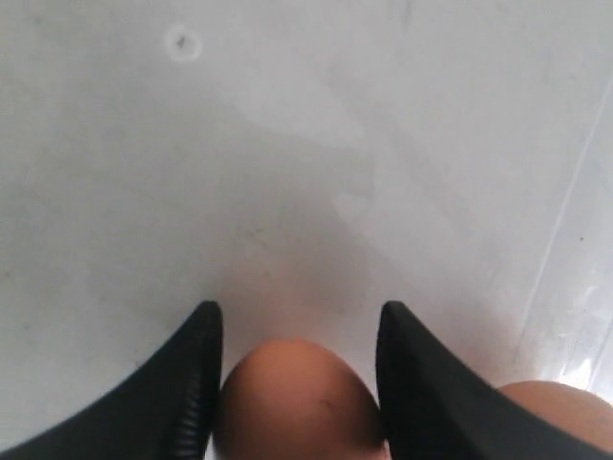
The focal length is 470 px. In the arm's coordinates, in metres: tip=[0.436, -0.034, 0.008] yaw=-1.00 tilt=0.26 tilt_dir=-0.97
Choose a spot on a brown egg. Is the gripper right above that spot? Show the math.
Brown egg: at (576, 411)
Where the gripper would land: (291, 310)
Offset right in the image ≈ 0.074 m
Offset up in the image ≈ -0.024 m
Image right, in the arm's axes = (cos(yaw), sin(yaw)) = (cos(-1.00), sin(-1.00)) = (0.540, -0.841)
Image up, in the arm's axes = (-sin(yaw), cos(yaw)) = (0.841, 0.540)
Move = offset right × image right + offset up × image up = 0.074 × (0.540, -0.841) + (-0.024) × (0.841, 0.540) = (0.020, -0.075) m
Target = tip + move = (0.436, -0.034) + (0.020, -0.075) = (0.456, -0.109) m
Distance to move = √(0.020² + (-0.075)²) = 0.078 m
Lined up (within 0.02 m)? 0.078 ≥ 0.02, so no
